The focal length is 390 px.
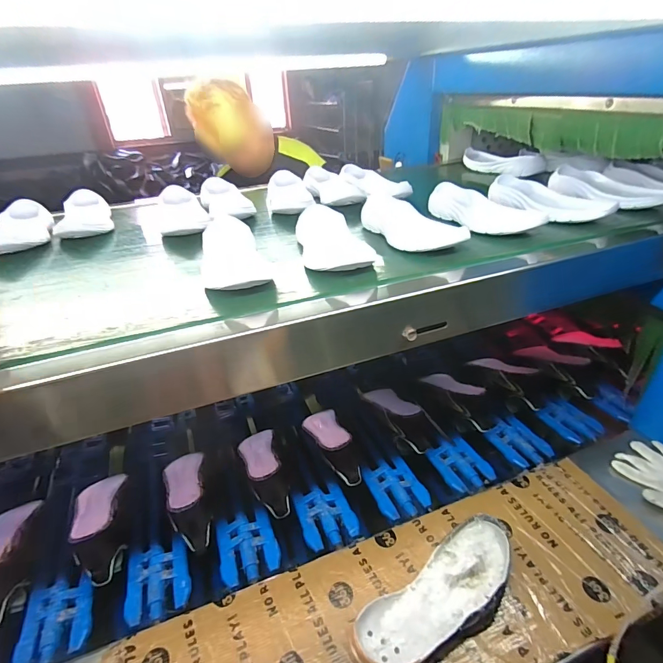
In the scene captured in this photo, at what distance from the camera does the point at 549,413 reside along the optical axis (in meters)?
0.87

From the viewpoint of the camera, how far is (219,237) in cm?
60.0

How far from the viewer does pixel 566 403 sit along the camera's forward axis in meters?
0.89

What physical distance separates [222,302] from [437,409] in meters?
0.58

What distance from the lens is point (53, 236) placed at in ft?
2.33

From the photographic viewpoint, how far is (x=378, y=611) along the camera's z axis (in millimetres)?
484

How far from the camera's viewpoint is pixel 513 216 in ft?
2.08

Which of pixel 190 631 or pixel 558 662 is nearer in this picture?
pixel 558 662

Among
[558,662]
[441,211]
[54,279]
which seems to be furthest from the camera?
[441,211]

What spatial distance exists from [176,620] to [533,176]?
3.699 feet

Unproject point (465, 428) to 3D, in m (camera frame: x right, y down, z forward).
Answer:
(0.288, 0.210, 0.835)

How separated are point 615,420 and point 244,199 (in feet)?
2.90

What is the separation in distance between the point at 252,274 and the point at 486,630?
564 mm

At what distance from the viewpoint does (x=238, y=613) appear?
0.52m

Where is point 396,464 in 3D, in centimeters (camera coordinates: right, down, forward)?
(12.9, 26.6, 77.0)

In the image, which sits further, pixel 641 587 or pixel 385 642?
pixel 641 587

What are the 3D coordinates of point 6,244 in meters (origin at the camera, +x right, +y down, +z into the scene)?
(-0.504, -0.133, 0.619)

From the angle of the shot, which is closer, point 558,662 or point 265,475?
point 558,662

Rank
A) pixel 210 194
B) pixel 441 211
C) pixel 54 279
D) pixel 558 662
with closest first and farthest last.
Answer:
pixel 558 662, pixel 54 279, pixel 441 211, pixel 210 194

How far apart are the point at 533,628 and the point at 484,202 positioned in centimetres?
64.9

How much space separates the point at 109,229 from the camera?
74.6 cm

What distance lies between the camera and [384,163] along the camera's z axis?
1.35 meters

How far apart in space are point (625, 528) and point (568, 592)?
0.510 ft
